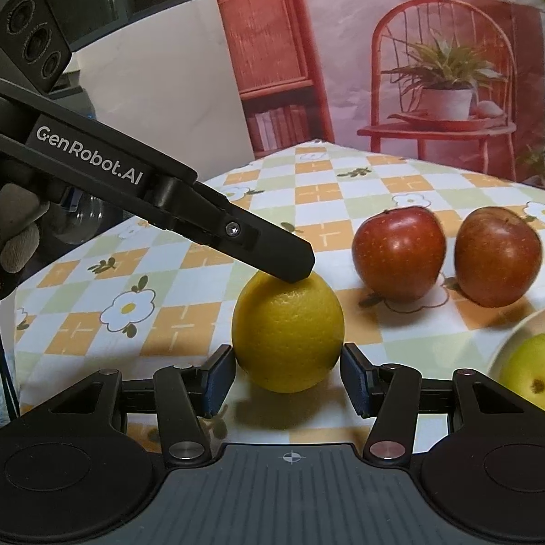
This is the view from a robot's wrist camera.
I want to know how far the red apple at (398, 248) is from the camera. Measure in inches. 7.4 in.
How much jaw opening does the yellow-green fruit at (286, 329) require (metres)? 0.044 m.
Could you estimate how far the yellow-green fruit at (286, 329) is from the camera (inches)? 4.8 in.
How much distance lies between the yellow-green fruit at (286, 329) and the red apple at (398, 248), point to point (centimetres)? 9.8 cm.
